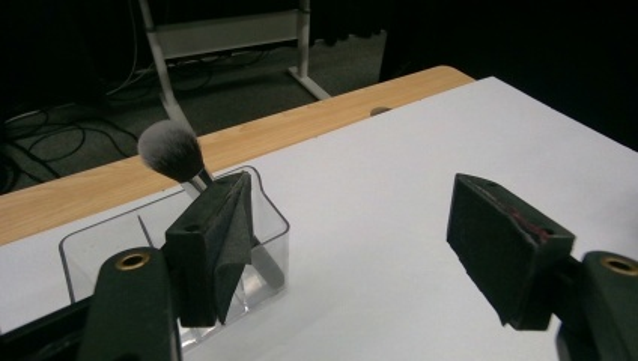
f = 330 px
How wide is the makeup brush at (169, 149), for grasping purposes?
3.0 centimeters
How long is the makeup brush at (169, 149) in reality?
4.6 centimeters
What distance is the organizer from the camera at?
22.1 centimeters
